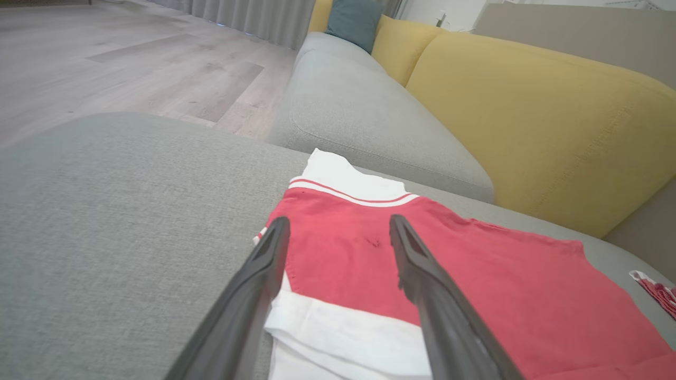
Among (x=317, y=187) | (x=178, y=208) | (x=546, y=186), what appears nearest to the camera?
(x=178, y=208)

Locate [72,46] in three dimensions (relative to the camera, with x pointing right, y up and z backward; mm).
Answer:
(-1364, 800, -1233)

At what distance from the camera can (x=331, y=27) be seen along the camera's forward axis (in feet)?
7.48

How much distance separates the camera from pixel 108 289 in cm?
14.1

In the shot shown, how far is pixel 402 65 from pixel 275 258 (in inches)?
69.74

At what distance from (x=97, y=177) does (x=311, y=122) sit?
39.4 cm

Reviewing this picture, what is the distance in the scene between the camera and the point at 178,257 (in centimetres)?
16.9

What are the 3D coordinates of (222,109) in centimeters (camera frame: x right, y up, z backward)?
(-54.9, 44.1, -122.0)

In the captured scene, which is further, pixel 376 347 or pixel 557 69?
pixel 557 69

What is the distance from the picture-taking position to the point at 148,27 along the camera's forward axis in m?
1.93

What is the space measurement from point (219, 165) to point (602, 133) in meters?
0.72

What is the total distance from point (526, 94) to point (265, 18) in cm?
329.9

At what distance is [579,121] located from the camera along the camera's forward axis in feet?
1.76

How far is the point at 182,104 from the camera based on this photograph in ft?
3.69

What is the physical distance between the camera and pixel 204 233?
0.624ft

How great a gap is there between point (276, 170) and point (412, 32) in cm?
171.9

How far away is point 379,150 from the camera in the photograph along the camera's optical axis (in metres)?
0.55

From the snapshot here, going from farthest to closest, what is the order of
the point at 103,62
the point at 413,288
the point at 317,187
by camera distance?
the point at 103,62
the point at 317,187
the point at 413,288

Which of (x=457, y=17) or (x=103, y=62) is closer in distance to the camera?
(x=103, y=62)

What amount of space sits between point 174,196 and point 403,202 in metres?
0.23

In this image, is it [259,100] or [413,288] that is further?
[259,100]

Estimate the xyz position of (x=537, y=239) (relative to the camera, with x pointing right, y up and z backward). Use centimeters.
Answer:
(27.3, -5.1, -34.5)

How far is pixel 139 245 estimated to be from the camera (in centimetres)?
16.8
